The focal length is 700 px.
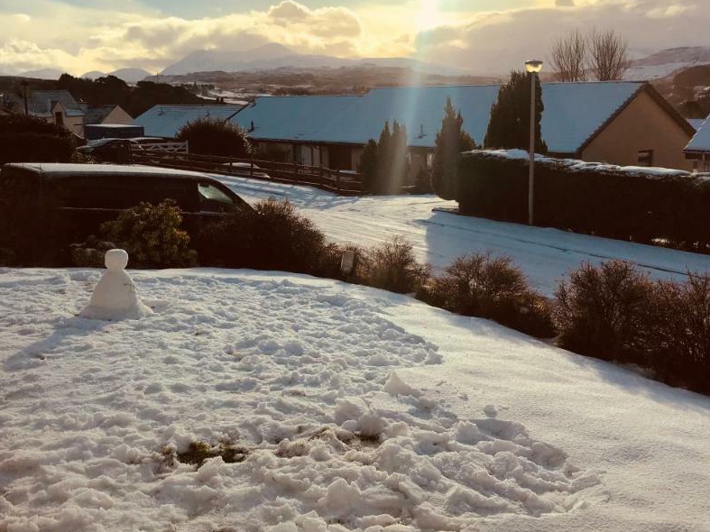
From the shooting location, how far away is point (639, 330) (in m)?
8.02

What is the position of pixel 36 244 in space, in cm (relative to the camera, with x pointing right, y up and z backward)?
(-484, 32, -1056)

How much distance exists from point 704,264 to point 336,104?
1274 inches

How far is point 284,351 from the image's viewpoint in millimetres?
6996

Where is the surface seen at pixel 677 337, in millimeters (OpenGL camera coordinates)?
(3514, -778, -7657)

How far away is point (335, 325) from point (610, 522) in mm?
4311

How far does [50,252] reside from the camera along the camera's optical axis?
10694mm

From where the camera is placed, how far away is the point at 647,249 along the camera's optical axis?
16.7 meters

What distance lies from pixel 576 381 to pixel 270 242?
6.16 meters

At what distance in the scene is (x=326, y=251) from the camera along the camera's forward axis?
1184cm

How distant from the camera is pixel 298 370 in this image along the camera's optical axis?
6.49 meters

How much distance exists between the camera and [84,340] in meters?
6.98

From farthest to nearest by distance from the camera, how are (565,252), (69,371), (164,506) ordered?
1. (565,252)
2. (69,371)
3. (164,506)

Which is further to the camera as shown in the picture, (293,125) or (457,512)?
(293,125)

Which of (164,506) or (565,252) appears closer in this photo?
(164,506)

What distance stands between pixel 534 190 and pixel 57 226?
13568 millimetres

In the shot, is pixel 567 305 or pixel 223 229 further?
pixel 223 229

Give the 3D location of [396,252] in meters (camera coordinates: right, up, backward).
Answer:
(0.66, 0.23, -11.14)

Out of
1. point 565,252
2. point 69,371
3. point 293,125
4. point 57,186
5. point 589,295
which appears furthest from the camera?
point 293,125

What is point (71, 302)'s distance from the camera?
8167mm

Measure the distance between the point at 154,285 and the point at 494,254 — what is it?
8865 mm

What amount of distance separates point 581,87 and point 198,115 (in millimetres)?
31318

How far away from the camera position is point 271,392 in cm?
597
